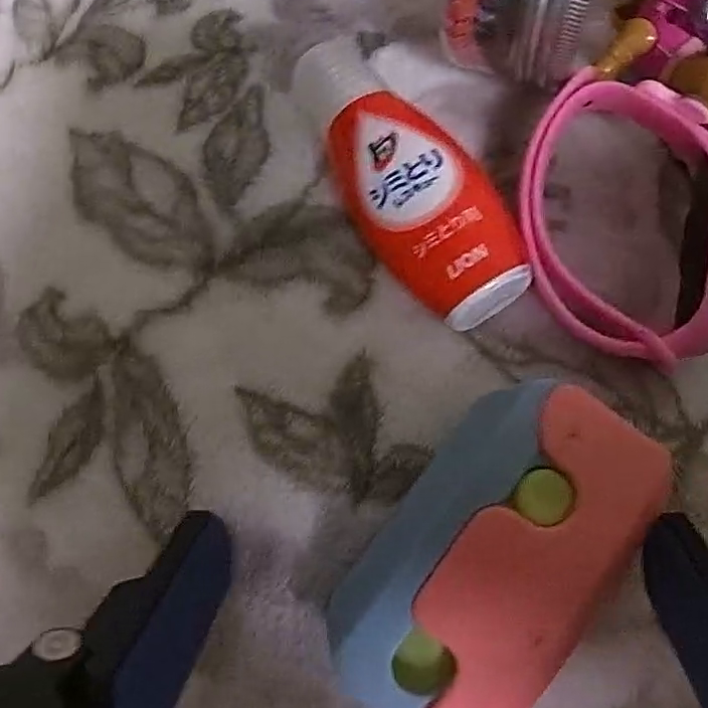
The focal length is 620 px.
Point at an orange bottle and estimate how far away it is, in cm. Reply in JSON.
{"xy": [420, 198], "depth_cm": 12.0}
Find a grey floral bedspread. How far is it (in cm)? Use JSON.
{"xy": [1, 271], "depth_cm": 12.9}
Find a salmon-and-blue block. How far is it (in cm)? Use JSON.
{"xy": [471, 597], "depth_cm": 10.1}
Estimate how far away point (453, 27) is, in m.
0.124
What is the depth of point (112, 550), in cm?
11.5
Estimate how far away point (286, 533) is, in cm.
12.0
